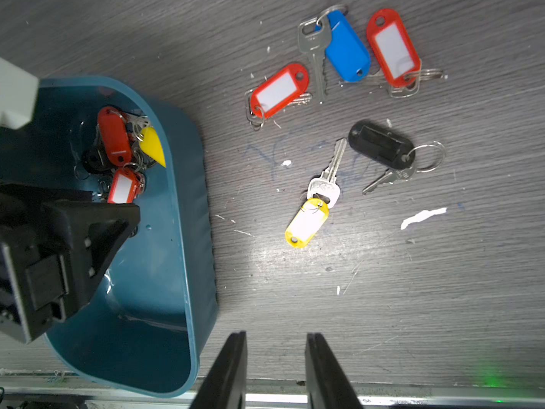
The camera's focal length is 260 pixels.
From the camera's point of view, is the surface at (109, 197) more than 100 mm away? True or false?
True.

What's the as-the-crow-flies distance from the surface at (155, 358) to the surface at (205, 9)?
Somewhere around 294 mm.

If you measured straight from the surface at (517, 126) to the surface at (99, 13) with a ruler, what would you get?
approx 334 mm

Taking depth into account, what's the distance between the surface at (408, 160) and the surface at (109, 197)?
approx 259 mm

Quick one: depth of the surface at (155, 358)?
262 mm, roughly.

